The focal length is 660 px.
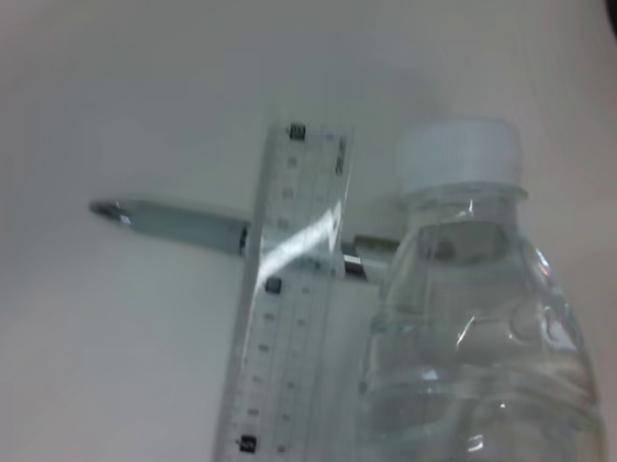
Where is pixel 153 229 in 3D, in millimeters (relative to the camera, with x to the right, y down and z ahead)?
(-52, 0, 221)

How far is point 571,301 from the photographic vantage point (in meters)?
0.216

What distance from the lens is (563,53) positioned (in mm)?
230

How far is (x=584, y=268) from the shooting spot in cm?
21.7

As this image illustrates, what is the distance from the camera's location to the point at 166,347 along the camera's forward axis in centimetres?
22.0

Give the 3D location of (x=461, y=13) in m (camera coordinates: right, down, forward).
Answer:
(0.054, -0.076, 0.235)

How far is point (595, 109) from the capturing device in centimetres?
22.6

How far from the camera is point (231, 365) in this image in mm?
217

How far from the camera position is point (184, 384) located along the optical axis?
21.8 cm

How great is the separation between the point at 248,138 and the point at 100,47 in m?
0.065

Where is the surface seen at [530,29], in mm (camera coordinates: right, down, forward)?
(77, -70, 232)

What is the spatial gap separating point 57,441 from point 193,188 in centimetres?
9.4

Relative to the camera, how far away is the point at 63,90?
238 millimetres

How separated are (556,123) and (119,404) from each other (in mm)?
172

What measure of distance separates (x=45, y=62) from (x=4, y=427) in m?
0.127

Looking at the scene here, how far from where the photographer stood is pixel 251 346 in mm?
218

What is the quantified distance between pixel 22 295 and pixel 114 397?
4.7 centimetres

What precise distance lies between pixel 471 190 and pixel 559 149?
0.058 m
